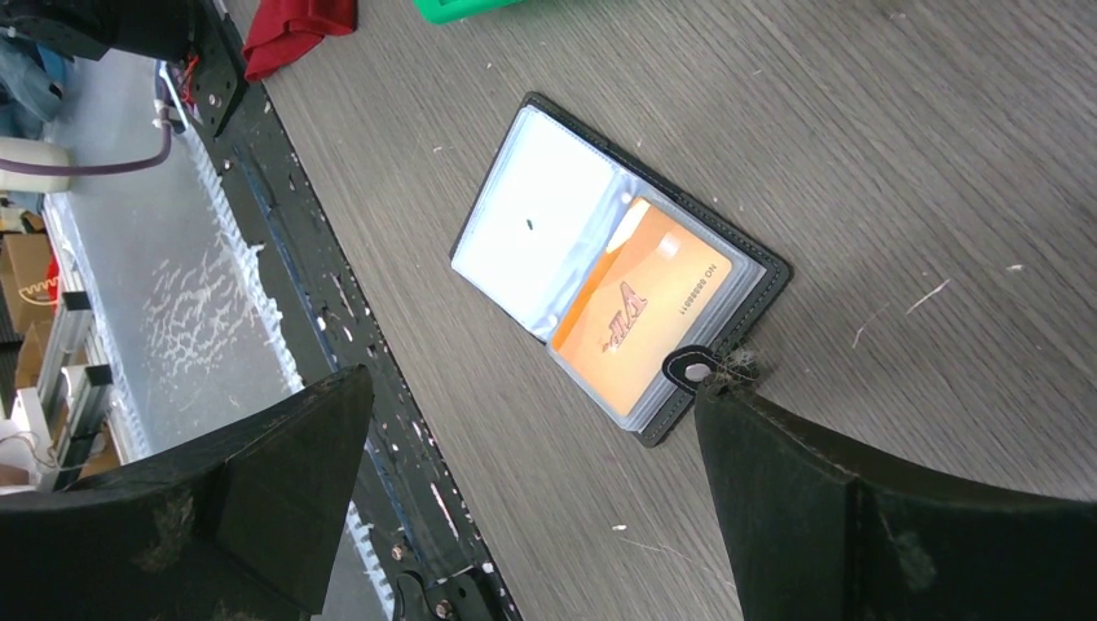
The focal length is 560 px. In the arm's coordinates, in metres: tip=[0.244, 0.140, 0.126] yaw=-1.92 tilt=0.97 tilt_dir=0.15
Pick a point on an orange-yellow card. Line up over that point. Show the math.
Orange-yellow card: pixel (660, 272)
Where the gripper would land: (677, 345)
Gap right in the picture ≈ -0.008 m
Gap up in the picture ≈ 0.031 m
Picture right, in the arm's axes = (cos(yaw), sin(yaw)) = (cos(-1.92), sin(-1.92)) = (-0.342, -0.940)
Picture up, in the arm's axes = (-sin(yaw), cos(yaw)) = (0.940, -0.342)
Move = gap right × picture right + gap up × picture up = -0.008 × (-0.342, -0.940) + 0.031 × (0.940, -0.342) = (0.032, -0.003) m
New position = tip + move = (0.244, 0.140) + (0.032, -0.003) = (0.276, 0.137) m
Distance to move = √(0.032² + (-0.003)²) = 0.032 m
Lined up to begin with (within 0.02 m)? 0.032 ≥ 0.02, so no
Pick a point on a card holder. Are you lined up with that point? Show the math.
Card holder: pixel (584, 229)
Where the gripper would land: (677, 345)
Gap right in the picture ≈ -0.048 m
Gap up in the picture ≈ 0.051 m
Picture right, in the arm's axes = (cos(yaw), sin(yaw)) = (cos(-1.92), sin(-1.92)) = (-0.342, -0.940)
Picture up, in the arm's axes = (-sin(yaw), cos(yaw)) = (0.940, -0.342)
Move = gap right × picture right + gap up × picture up = -0.048 × (-0.342, -0.940) + 0.051 × (0.940, -0.342) = (0.064, 0.028) m
New position = tip + move = (0.244, 0.140) + (0.064, 0.028) = (0.308, 0.168) m
Distance to move = √(0.064² + 0.028²) = 0.070 m
Lined up (within 0.02 m)? 0.070 ≥ 0.02, so no
